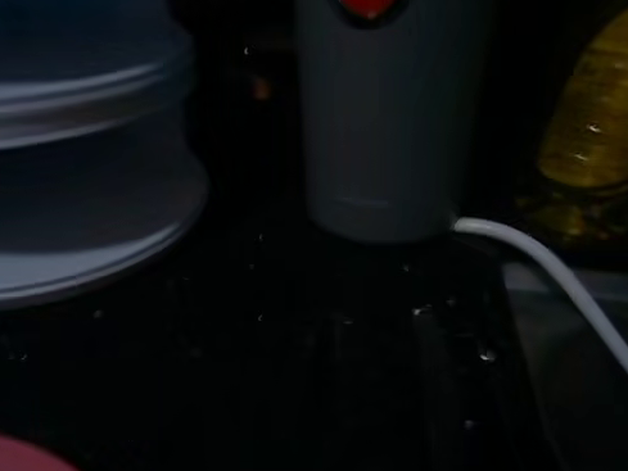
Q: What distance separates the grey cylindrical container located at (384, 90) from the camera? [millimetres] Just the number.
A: 280
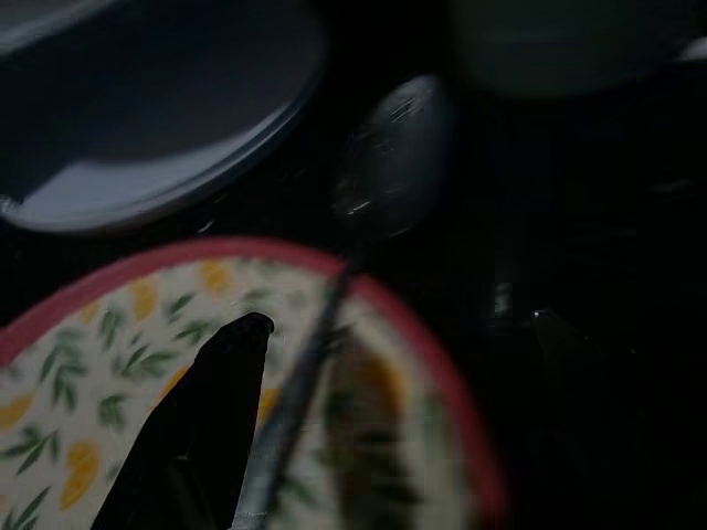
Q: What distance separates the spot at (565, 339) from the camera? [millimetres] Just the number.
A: 93
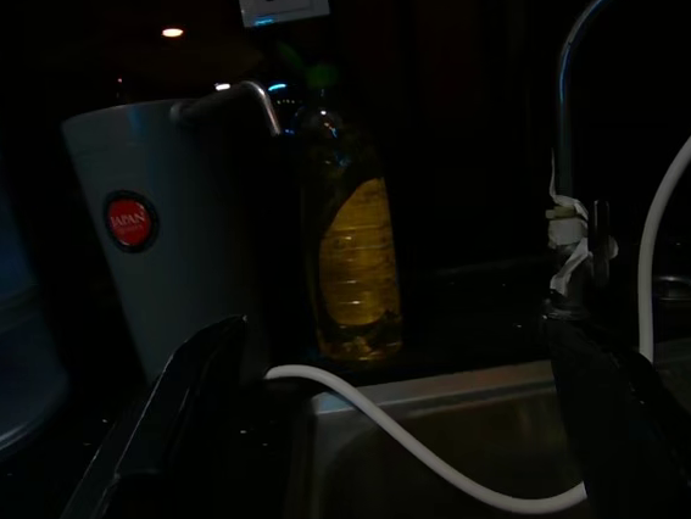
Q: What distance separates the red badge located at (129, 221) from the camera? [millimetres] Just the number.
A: 362
